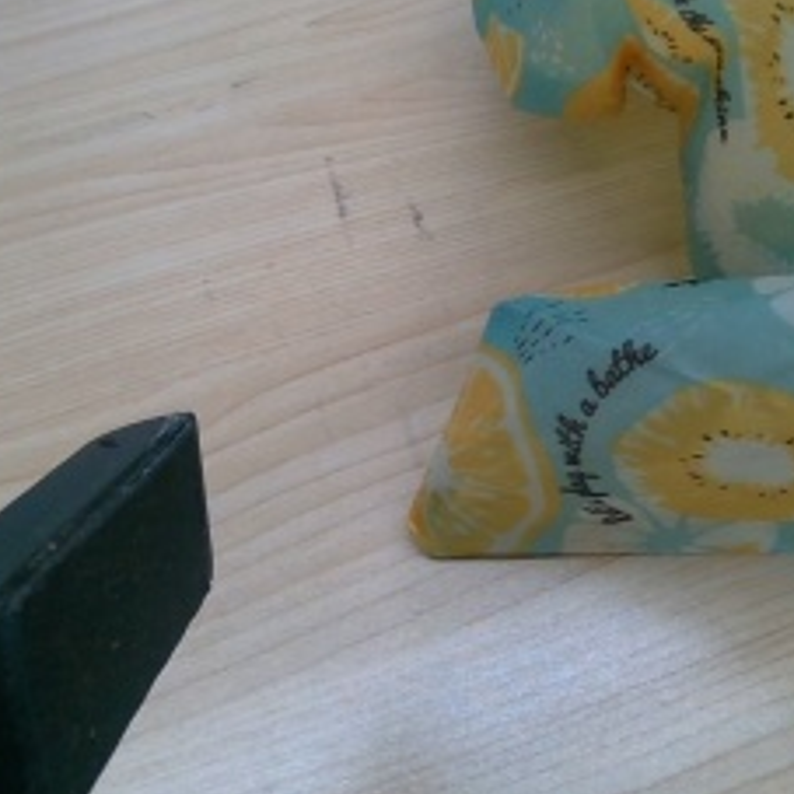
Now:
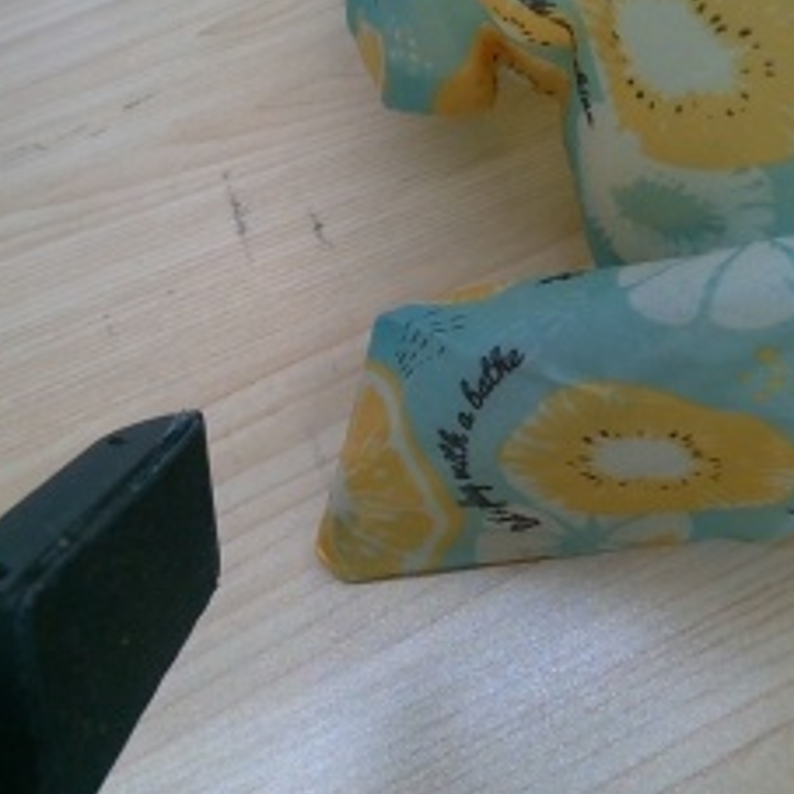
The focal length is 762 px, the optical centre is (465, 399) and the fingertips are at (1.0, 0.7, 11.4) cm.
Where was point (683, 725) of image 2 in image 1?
[756, 727]
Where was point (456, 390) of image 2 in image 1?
[581, 378]
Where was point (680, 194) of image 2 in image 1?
out of view
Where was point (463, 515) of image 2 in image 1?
[561, 503]
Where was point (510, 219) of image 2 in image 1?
[607, 228]
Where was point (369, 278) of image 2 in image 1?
[466, 270]
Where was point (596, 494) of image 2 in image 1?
[695, 495]
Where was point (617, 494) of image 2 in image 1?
[715, 497]
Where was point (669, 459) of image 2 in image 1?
[777, 466]
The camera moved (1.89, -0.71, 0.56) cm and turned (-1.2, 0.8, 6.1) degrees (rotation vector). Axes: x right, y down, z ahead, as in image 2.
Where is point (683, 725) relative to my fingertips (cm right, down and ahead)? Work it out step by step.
In image 1: (756, 727)
Lens distortion: small
Without the rotation = (756, 727) rotated by (1.2, -0.8, -6.1) degrees = (773, 675)
Disparity in x = 773 - 683 = 90 px
Pixels from centre = 773 - 465 = 308 px
Depth = (focal length × move right - pixels from centre × move ahead) / disparity = (762 × 1.89 - 308 × 0.56) / 90 = (1440.18 - 172.48) / 90 = 1267.7 / 90 = 14.1 cm
Right of the camera = (x - centre x) × depth / focal length = (683 - 465) × 14.1 / 762 = 4.0 cm
Down from the camera = (y - centre y) × depth / focal length = (725 - 399) × 14.1 / 762 = 6.0 cm
Offset = (right, down, depth) - fingertips = (4.0, 6.0, 14.1) - (1.0, 0.7, 11.4) = (3.0, 5.3, 2.7) cm
Between the fingers? no
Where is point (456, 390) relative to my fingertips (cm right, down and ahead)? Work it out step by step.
In image 1: (581, 378)
Lens distortion: small
Without the rotation = (581, 378) rotated by (1.2, -0.8, -6.1) degrees = (567, 350)
Disparity in x = 567 - 456 = 111 px
Pixels from centre = 567 - 465 = 102 px
Depth = (focal length × move right - pixels from centre × move ahead) / disparity = (762 × 1.89 - 102 × 0.56) / 111 = (1440.18 - 57.12) / 111 = 1383.06 / 111 = 12.5 cm
Right of the camera = (x - centre x) × depth / focal length = (456 - 465) × 12.5 / 762 = -0.1 cm
Down from the camera = (y - centre y) × depth / focal length = (390 - 399) × 12.5 / 762 = -0.1 cm
Offset = (right, down, depth) - fingertips = (-0.1, -0.1, 12.5) - (1.0, 0.7, 11.4) = (-1.1, -0.8, 1.1) cm
Between the fingers? maybe
